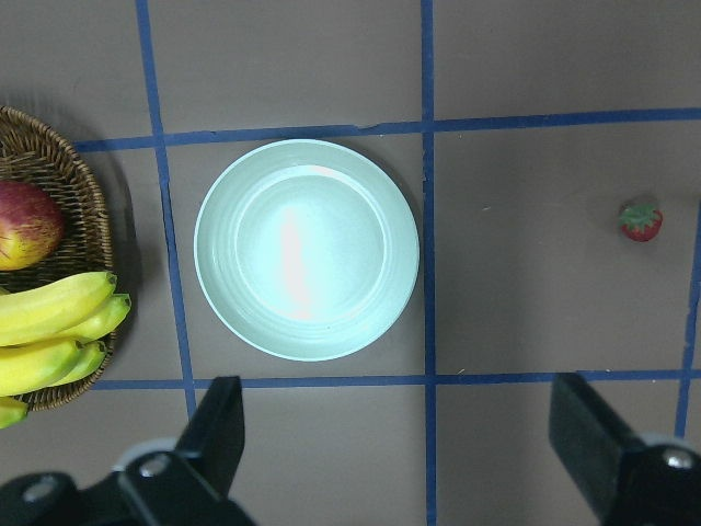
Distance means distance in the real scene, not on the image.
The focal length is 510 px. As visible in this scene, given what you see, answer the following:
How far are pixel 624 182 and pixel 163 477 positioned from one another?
0.452m

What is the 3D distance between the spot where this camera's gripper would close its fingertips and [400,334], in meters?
0.328

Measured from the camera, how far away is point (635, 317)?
0.470m

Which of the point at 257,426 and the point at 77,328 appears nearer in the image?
the point at 77,328

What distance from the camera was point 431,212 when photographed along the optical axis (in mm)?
458

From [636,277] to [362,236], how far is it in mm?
251

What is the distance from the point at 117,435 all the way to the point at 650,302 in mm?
537

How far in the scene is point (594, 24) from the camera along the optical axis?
417mm

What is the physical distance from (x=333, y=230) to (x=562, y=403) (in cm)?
33.8

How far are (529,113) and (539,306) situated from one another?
0.172 m

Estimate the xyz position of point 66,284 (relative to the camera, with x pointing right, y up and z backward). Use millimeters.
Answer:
(-225, -17, -393)

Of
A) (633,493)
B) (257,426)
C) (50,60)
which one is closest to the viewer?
(633,493)

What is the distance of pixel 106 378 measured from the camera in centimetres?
51.2

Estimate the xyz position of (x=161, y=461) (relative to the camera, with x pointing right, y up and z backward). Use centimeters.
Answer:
(-3.9, -3.9, -10.0)

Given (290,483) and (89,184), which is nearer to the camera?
(89,184)

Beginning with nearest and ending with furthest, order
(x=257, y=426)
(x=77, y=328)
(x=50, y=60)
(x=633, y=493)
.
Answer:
(x=633, y=493)
(x=77, y=328)
(x=50, y=60)
(x=257, y=426)

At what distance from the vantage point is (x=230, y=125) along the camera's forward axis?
450mm

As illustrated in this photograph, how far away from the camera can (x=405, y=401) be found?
1.641ft

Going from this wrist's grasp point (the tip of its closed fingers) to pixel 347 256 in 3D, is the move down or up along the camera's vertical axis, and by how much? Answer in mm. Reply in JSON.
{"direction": "up", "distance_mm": 43}

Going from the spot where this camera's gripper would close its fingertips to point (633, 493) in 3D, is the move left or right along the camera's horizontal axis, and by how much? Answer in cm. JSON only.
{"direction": "right", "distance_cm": 3.5}

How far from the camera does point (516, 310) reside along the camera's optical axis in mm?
474

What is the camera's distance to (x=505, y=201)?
45.2 cm

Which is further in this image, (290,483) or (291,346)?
(290,483)

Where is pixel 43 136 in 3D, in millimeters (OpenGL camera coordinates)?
(-268, 106, -432)

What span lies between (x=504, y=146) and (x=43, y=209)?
39.3 cm

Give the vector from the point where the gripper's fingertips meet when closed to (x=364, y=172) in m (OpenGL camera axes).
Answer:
(-0.007, 0.114, -0.277)

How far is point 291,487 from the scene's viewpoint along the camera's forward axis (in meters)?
0.529
